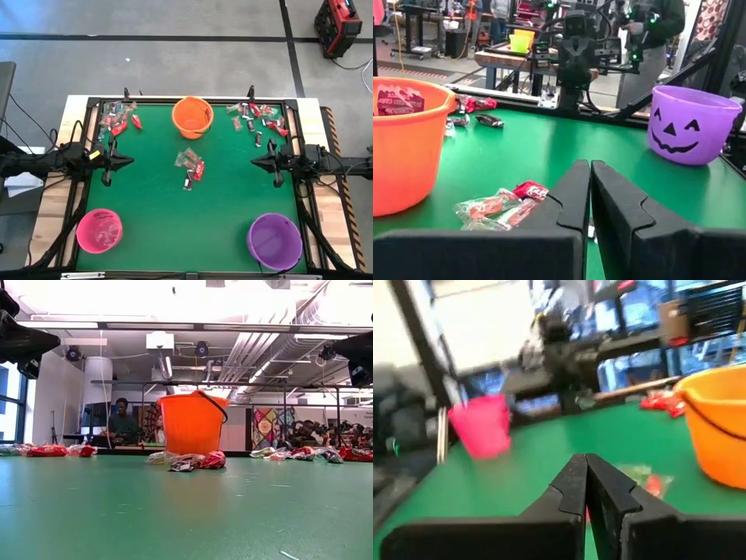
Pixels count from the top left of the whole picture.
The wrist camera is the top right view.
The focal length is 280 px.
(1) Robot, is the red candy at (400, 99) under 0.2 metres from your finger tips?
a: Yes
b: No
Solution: b
